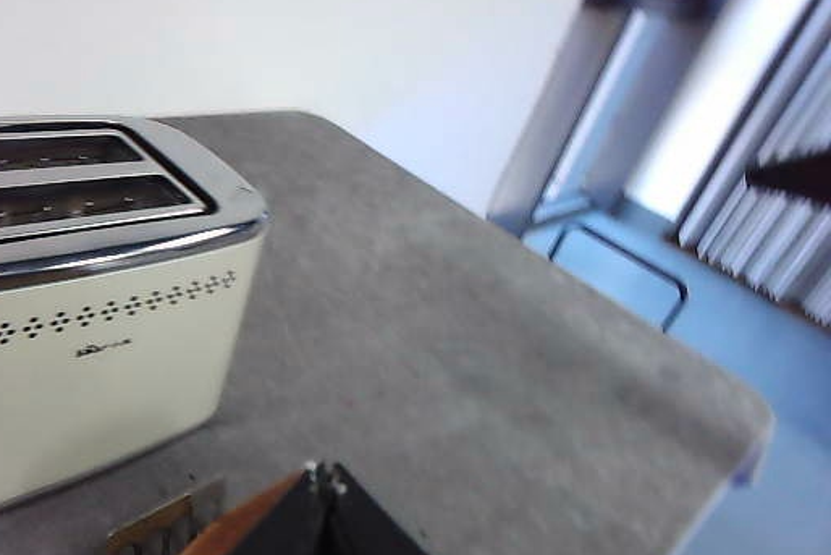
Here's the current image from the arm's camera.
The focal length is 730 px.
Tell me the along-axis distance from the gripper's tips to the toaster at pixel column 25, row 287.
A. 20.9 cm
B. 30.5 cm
A
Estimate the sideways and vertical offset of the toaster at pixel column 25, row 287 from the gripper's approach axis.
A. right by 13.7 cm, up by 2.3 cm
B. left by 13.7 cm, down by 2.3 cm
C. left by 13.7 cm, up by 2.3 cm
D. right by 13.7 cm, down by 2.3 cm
B
